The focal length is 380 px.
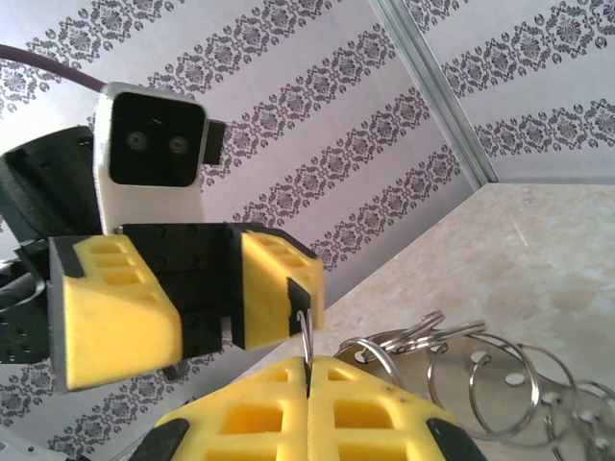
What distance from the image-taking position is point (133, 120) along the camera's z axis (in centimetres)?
16.5

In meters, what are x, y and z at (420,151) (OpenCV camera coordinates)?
(0.227, -0.168, 0.759)

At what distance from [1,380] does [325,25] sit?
0.847 m

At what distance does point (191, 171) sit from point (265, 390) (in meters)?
0.140

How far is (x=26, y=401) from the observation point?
66.0 cm

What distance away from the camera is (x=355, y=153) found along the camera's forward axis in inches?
28.77

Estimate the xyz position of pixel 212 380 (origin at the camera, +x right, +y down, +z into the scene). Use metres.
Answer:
(-0.183, 0.282, 0.726)

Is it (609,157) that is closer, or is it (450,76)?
(609,157)

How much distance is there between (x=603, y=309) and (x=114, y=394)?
75.4 centimetres

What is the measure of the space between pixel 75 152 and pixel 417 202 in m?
0.659

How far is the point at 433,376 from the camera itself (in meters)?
0.404

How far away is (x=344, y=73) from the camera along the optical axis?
704 mm

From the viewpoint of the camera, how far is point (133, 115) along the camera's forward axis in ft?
0.539

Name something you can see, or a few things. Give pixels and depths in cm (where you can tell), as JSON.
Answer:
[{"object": "grey strip", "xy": [490, 379], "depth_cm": 35.8}, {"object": "wire rings", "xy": [306, 338]}]

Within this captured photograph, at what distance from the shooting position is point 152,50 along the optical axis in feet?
2.055

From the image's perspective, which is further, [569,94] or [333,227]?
[333,227]

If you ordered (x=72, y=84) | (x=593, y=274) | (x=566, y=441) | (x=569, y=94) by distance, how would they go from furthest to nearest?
(x=72, y=84) > (x=569, y=94) > (x=593, y=274) > (x=566, y=441)

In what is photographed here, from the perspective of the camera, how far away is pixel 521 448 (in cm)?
29.3
